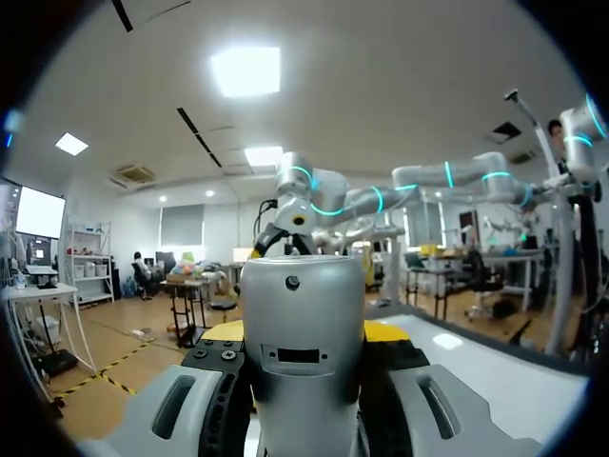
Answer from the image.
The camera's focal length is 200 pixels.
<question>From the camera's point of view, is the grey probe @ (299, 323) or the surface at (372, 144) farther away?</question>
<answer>The surface at (372, 144) is farther.</answer>
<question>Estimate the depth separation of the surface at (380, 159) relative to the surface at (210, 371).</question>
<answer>334 cm behind.</answer>
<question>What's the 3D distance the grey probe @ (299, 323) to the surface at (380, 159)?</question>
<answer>approx 386 cm</answer>
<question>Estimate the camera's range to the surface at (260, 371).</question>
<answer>Roughly 7 cm.</answer>
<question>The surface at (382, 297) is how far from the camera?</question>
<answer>It's 230 cm away.</answer>
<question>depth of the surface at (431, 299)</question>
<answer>It's about 297 cm away.</answer>
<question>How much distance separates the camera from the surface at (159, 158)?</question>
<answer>251 cm, roughly.</answer>
